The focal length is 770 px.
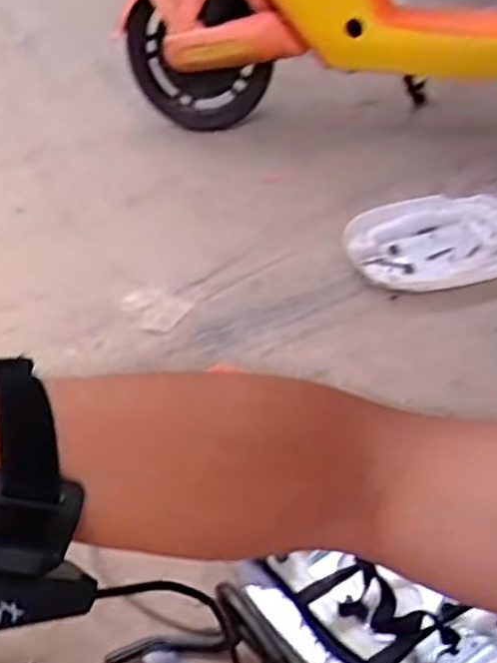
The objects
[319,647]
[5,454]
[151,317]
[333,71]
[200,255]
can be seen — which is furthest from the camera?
[333,71]

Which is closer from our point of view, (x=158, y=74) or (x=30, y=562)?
(x=30, y=562)

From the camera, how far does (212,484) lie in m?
0.293

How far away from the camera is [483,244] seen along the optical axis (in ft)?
5.013

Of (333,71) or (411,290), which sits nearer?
(411,290)

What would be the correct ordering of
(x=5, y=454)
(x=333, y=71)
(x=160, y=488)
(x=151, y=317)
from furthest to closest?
(x=333, y=71) → (x=151, y=317) → (x=160, y=488) → (x=5, y=454)

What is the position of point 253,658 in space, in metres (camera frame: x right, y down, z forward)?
(0.007, 0.384, 0.875)

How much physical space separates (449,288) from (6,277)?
89.3 cm

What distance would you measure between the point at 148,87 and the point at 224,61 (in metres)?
0.294

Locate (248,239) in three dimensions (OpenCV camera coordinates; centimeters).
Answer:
(0.1, -19.4, 163.9)

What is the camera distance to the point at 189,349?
139.0cm

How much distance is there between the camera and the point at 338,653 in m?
0.783

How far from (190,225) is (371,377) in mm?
625

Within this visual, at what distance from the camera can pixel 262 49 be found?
1838mm

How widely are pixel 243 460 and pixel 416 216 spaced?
53.80 inches

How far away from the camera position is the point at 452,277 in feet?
4.808

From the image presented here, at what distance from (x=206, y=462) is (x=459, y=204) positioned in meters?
1.427

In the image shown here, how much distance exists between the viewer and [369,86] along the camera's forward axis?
2.050 meters

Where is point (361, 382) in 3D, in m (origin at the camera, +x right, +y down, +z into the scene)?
(0.195, 0.089, 1.322)

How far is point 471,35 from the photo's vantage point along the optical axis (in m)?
1.805

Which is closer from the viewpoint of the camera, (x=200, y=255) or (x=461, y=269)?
(x=461, y=269)

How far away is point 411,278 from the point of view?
146.8 cm

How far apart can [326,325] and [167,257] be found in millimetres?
435
